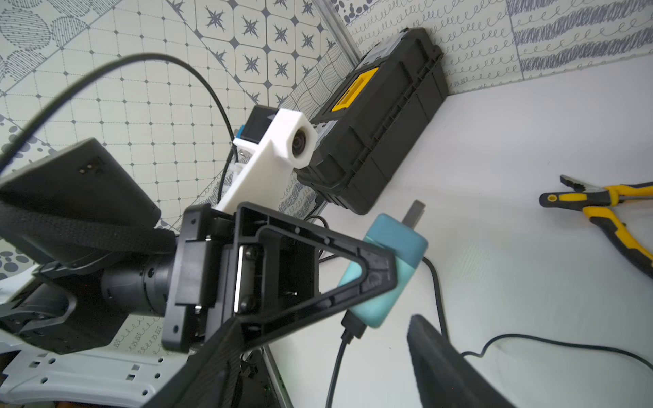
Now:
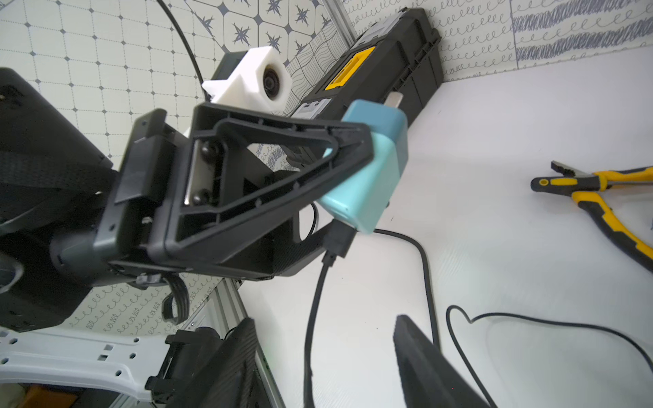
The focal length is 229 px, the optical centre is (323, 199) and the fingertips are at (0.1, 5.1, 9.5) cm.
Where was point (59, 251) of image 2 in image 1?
[109, 285]
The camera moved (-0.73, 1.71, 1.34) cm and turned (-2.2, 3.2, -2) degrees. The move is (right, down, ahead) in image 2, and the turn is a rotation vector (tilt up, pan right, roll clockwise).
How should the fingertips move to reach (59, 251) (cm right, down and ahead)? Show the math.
Same point in image 1: (109, 285)
Lens distortion: small, but non-square pixels can throw off triangulation
Depth by eye: about 13.4 cm
Right of the camera: about -15.5 cm
Down from the camera: about 2.9 cm
From the fingertips = (right, down, depth) - fingertips = (-15.5, 2.9, 13.4) - (0.1, 5.1, 9.5) = (-15.6, -2.2, 3.9) cm
Between the fingers? no
